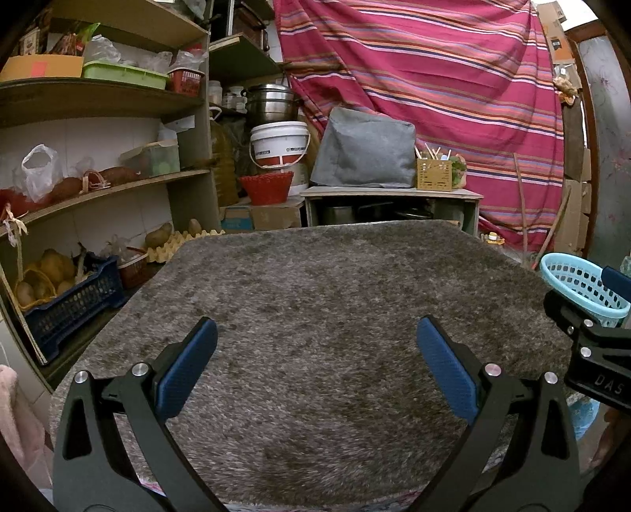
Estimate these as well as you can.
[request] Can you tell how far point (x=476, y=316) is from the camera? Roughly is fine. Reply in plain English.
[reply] I'd say 25 cm.
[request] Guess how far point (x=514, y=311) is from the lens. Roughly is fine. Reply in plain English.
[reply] 24 cm, roughly.
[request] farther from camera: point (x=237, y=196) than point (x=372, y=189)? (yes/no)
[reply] yes
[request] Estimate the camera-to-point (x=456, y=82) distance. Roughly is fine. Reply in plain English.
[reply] 97 cm.
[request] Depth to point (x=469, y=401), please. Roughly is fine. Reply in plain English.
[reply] 5 cm or so.
